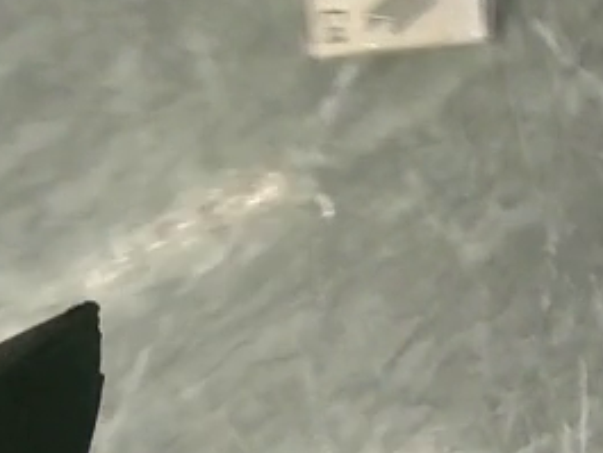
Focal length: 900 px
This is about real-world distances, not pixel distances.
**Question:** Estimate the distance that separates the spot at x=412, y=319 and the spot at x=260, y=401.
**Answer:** About 6.2 cm.

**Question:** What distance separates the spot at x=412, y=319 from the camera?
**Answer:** About 29.9 cm from the camera.

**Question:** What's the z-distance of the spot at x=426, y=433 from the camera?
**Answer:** It's 30.2 cm away.

